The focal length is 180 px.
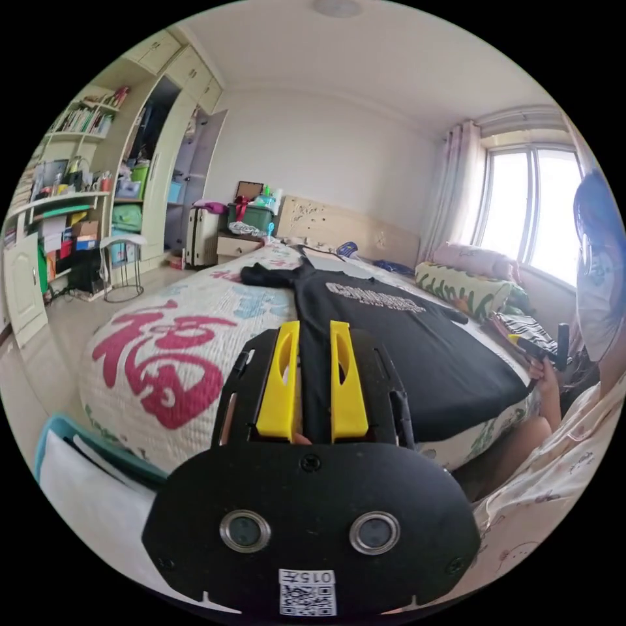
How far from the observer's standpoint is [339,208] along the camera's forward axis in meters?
2.481

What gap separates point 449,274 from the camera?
56.41 inches

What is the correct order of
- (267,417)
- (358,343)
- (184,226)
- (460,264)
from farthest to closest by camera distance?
1. (184,226)
2. (460,264)
3. (358,343)
4. (267,417)

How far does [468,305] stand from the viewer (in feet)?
3.951

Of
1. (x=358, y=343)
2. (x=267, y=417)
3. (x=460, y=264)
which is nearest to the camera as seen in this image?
(x=267, y=417)

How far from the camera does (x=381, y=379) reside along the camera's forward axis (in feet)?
0.258

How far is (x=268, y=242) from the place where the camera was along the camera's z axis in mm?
2083

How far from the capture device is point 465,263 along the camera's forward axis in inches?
52.20

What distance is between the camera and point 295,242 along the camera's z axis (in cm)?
221.2

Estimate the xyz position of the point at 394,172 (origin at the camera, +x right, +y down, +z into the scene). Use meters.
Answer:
(1.231, -2.270, 2.157)

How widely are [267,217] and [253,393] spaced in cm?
258.2

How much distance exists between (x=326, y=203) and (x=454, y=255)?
1901 millimetres

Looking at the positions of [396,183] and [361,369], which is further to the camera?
[396,183]

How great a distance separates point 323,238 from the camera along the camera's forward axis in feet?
8.748

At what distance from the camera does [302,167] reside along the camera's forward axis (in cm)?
211.9

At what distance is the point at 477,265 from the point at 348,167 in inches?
86.93

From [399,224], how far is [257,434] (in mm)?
3312

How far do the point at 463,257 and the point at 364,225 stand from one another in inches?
66.17

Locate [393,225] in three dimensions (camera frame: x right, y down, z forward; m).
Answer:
(1.287, -1.530, 2.658)

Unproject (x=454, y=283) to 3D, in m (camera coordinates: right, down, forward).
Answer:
(1.257, -0.319, 1.363)

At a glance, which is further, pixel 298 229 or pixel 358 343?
pixel 298 229

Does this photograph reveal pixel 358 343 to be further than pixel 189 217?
No

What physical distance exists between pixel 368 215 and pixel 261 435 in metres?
3.105
